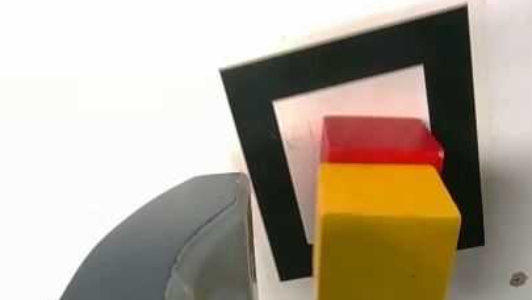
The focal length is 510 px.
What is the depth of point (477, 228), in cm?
23.3
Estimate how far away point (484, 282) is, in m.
0.246
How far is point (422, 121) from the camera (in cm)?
20.8
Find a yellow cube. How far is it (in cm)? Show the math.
Position in the image: (388, 217)
Edges: (315, 243), (455, 246)
Size in the image = √((455 − 315)² + (246 − 243)²) = 140 px
Physical size ≈ 4.0 cm
Distance = focal length × physical size / size in the image = 510 × 4.0 / 140 = 14.6 cm
